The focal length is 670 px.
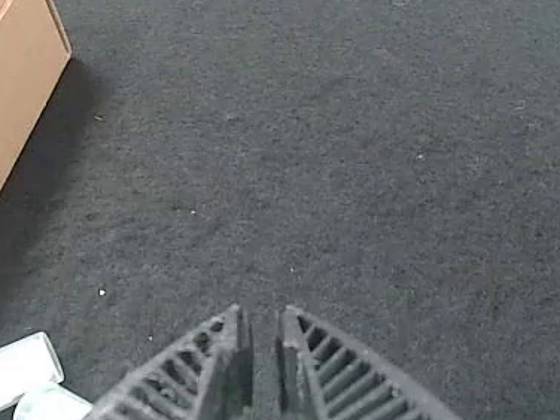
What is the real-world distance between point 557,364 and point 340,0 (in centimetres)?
25.1

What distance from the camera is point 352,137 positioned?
0.339 metres

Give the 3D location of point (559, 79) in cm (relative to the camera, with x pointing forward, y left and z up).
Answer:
(35.0, -14.6, 6.8)

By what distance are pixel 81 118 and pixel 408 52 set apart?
0.599ft

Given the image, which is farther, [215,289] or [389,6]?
[389,6]

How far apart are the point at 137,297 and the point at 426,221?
0.133 m

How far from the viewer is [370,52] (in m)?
0.377

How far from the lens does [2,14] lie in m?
0.332

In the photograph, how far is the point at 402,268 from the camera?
28.8 cm

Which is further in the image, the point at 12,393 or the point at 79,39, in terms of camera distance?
the point at 79,39

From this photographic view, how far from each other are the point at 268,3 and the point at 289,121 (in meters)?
0.102

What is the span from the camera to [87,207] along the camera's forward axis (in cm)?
32.8

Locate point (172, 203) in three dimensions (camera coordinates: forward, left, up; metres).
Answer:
(0.324, 0.052, 0.003)

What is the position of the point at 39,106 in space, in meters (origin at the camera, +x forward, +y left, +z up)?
(0.368, 0.129, 0.056)

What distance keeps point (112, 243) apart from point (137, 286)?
2.8 cm

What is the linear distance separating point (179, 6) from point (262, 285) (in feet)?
0.693

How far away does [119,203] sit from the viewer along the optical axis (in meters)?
0.328

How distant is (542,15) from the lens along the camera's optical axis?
38.2 centimetres

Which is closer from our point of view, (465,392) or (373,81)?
(465,392)

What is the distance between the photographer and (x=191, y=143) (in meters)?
0.348

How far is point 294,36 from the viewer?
392 millimetres
